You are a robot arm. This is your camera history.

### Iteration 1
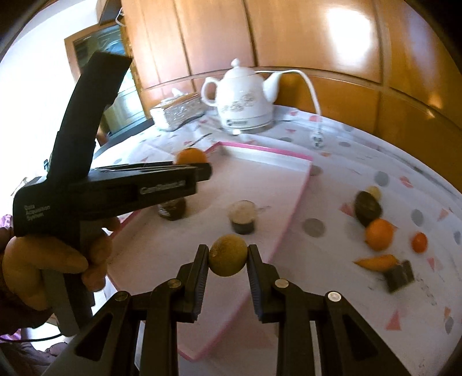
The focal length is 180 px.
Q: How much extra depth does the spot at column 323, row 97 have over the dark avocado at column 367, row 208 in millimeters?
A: Around 181 mm.
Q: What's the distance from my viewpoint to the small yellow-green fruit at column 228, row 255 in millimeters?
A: Around 106 mm.

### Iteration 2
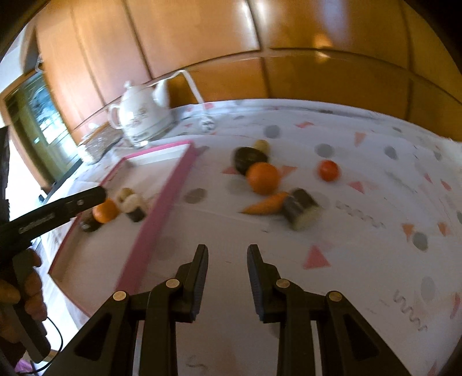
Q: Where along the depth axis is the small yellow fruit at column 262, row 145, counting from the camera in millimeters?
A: Around 262 mm.
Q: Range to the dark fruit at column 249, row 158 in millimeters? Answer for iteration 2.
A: Around 235 mm.
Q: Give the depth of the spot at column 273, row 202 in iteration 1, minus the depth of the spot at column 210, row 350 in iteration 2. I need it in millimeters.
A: 131 mm.
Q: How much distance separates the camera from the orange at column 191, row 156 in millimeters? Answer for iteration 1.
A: Around 186 mm.
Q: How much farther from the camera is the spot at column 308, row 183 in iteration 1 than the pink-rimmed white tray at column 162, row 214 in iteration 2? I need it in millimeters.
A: 45 mm.
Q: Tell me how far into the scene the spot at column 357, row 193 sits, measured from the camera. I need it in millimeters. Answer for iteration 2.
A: Around 184 mm.
